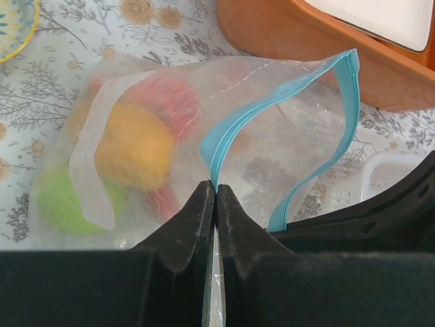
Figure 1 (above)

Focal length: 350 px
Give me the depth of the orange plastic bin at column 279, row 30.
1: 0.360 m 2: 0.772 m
1
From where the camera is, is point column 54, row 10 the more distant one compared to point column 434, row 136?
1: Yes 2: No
2
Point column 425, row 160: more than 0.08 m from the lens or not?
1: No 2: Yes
2
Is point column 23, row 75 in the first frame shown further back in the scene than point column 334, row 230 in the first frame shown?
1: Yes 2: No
1
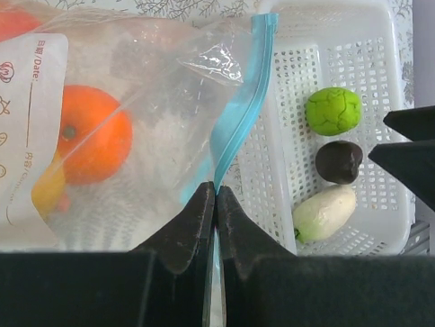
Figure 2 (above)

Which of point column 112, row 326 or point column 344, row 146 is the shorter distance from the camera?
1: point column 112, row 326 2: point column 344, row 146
1
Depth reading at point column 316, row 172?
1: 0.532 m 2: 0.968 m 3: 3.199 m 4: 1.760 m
1
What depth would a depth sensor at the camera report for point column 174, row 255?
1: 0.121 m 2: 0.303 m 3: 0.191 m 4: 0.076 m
4
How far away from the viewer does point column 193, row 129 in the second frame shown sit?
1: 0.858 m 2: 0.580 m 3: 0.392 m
3
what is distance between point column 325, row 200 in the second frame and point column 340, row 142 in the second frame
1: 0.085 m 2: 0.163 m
1
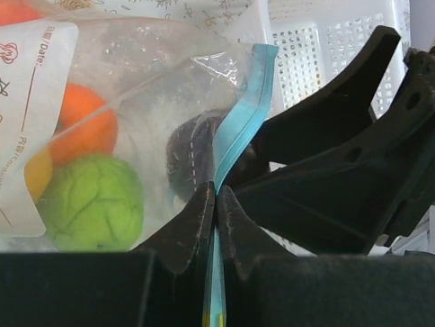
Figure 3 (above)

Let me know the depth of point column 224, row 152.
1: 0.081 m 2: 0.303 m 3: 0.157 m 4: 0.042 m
3
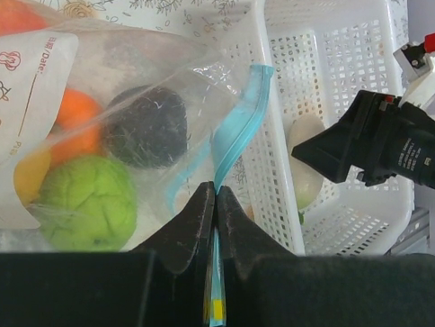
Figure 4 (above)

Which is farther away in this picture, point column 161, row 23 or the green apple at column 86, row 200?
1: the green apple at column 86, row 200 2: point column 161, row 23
2
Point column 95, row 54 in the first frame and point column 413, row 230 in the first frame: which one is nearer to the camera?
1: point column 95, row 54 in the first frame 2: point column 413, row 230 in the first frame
2
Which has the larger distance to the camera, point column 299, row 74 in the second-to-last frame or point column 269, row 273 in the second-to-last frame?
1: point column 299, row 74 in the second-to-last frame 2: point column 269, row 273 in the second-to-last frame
1
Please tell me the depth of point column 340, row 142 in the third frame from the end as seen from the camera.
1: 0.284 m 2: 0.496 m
2
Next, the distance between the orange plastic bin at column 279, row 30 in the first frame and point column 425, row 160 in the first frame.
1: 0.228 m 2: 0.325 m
1
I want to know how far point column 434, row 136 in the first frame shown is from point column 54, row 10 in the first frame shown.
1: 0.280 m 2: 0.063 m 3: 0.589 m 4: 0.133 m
3
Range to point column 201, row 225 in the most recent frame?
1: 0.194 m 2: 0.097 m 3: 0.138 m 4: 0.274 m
2
